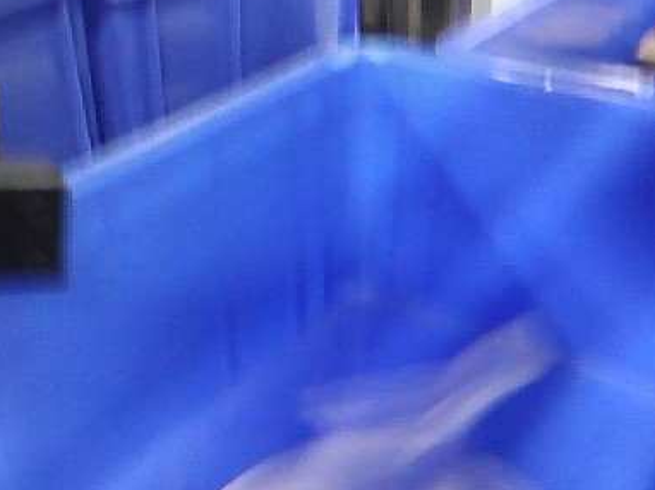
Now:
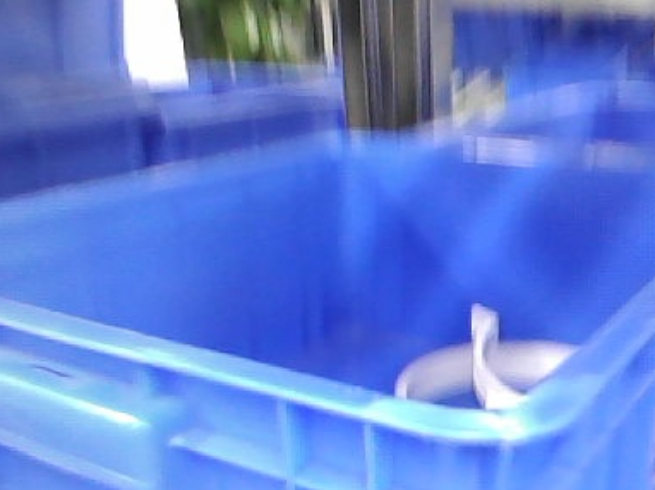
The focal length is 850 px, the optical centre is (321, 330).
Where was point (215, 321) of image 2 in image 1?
[180, 342]
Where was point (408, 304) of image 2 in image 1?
[439, 268]
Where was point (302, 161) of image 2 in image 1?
[296, 95]
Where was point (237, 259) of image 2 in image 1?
[207, 255]
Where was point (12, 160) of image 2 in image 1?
out of view
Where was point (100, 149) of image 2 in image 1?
[25, 37]
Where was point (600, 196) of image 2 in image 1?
out of view
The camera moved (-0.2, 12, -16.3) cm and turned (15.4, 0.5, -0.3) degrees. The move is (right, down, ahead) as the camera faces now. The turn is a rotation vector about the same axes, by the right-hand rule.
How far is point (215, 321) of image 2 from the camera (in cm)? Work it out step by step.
Match in image 1: (180, 342)
Lens distortion: small
With the camera's turn undone = (180, 342) rotated by (-15.4, -0.5, 0.3) degrees = (166, 576)
Parallax in y = 576 - 321 = 255 px
Pixels from centre = 576 - 330 = 246 px
Depth = (focal length * move down - pixels from centre * move ahead) / parallax = (850 * 12 - 246 * (-16.3)) / 255 = (10200 - (-4009.8)) / 255 = 14209.8 / 255 = 55.7 cm
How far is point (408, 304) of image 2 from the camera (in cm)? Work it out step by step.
Match in image 1: (439, 268)
Lens distortion: small
With the camera's turn undone = (439, 268) rotated by (-15.4, -0.5, 0.3) degrees = (433, 499)
Parallax in y = 499 - 304 = 195 px
Pixels from centre = 499 - 330 = 169 px
Depth = (focal length * move down - pixels from centre * move ahead) / parallax = (850 * 12 - 169 * (-16.3)) / 195 = (10200 - (-2754.7)) / 195 = 12954.7 / 195 = 66.4 cm
